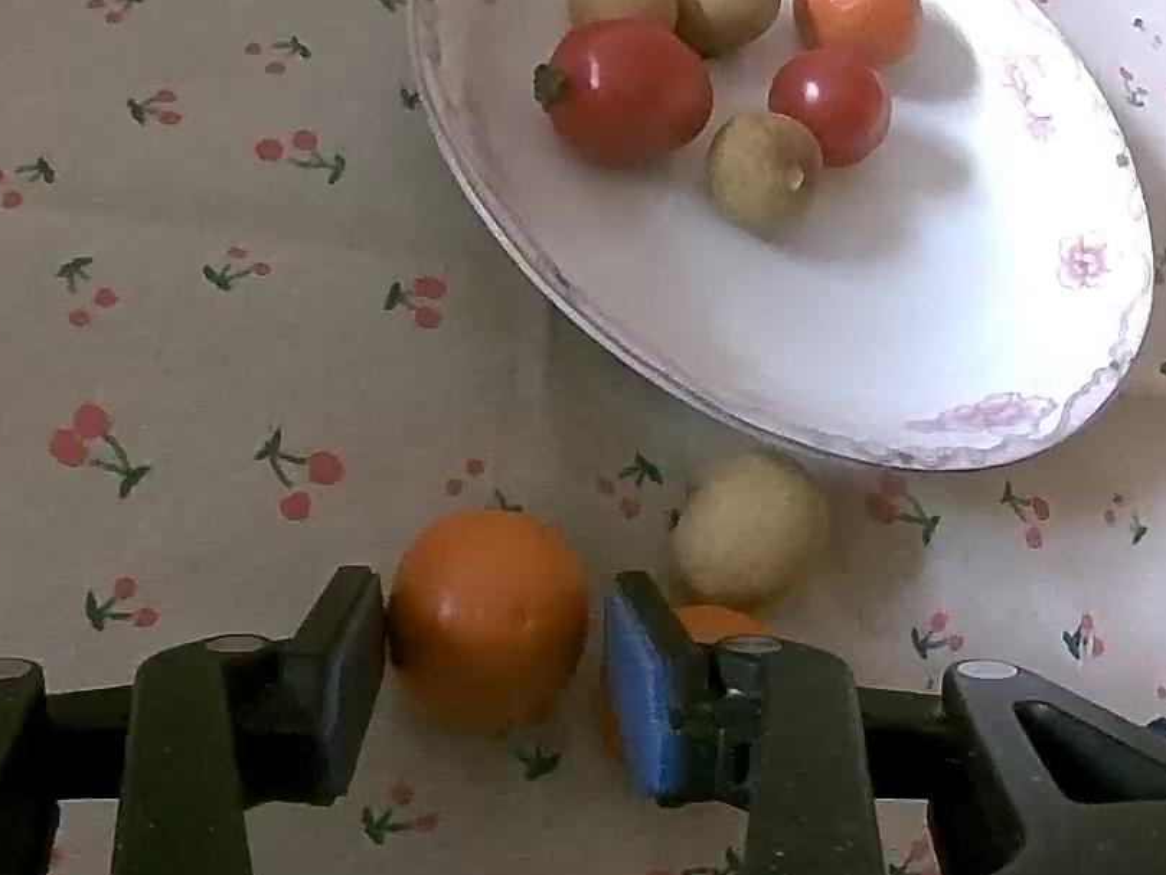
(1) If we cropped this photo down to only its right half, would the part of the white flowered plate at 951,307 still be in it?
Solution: Yes.
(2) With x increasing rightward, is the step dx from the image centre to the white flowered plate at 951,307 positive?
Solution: Yes.
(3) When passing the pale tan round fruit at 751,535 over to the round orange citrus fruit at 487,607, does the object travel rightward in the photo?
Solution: No.
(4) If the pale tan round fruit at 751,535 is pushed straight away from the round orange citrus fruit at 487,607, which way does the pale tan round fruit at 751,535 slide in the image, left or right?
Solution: Right.
